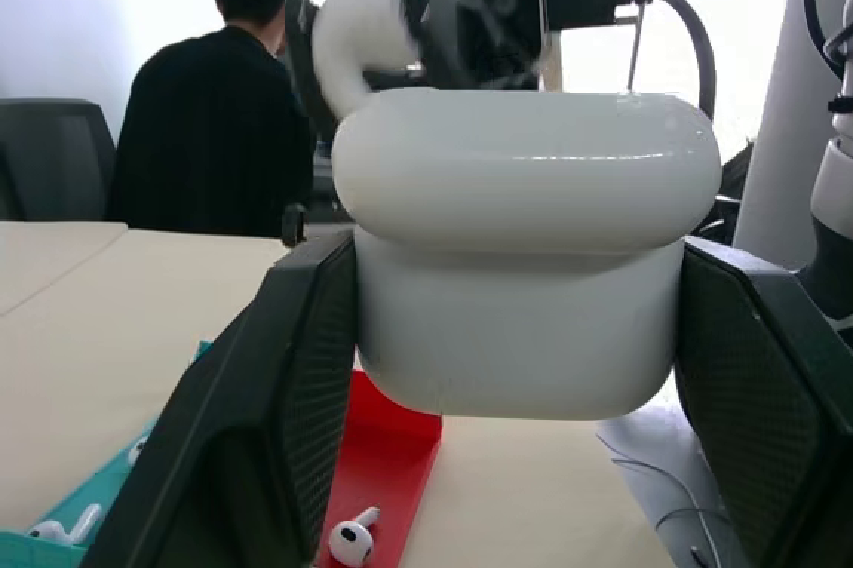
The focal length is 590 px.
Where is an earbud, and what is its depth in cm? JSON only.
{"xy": [350, 539], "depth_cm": 28.2}
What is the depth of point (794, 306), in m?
0.07
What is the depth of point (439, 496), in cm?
34.1
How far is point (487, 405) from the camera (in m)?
0.09
